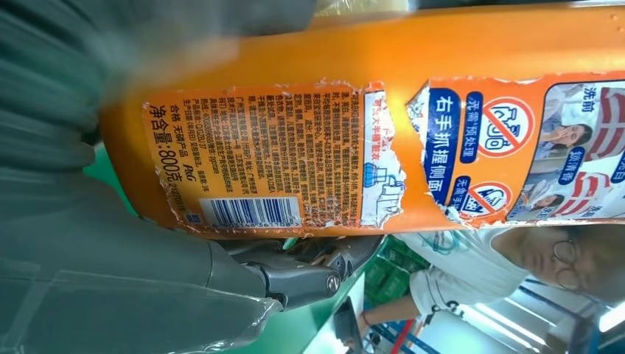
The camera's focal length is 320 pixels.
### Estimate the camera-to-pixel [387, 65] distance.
Pixel [387, 65] sits about 3 inches away.

